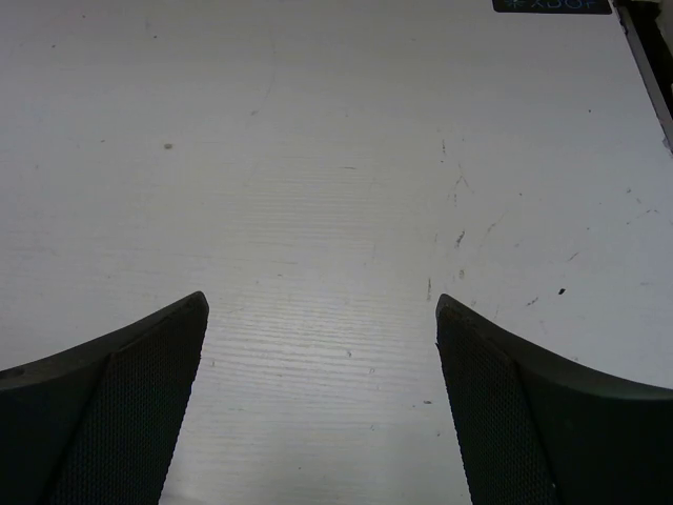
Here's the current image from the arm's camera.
distant one of the surface at (146, 46), the surface at (28, 388): the surface at (146, 46)
the surface at (478, 381) camera distance: 10.2 centimetres
range the surface at (41, 324) to the surface at (146, 46): 27.1 centimetres
the surface at (478, 182) camera depth: 30.1 centimetres
the surface at (547, 440) distance from viewpoint: 6.9 centimetres
Distance (the surface at (28, 388), the surface at (478, 182)): 29.1 centimetres
camera-to-surface at (15, 400) distance: 6.2 centimetres
